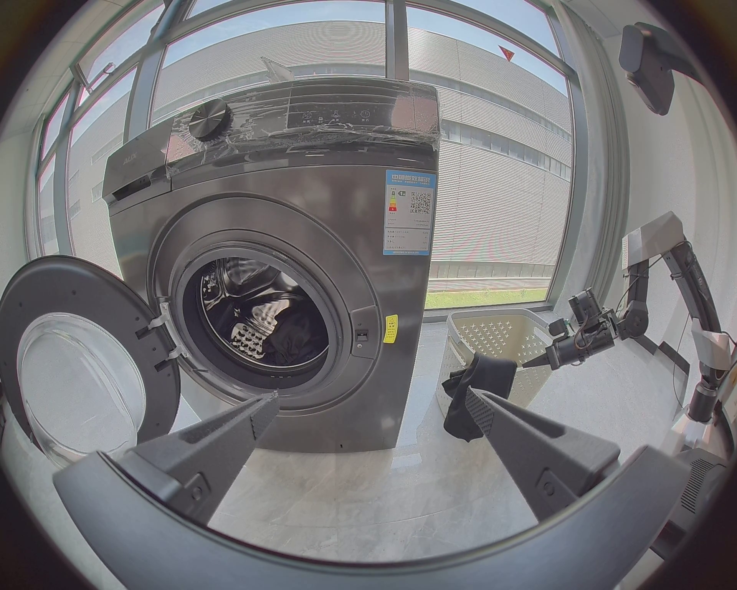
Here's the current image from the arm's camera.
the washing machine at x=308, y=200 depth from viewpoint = 23 cm
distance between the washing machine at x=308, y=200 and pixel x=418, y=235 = 15 cm
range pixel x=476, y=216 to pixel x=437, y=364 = 87 cm
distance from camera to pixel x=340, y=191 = 23 cm
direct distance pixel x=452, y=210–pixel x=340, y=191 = 100 cm
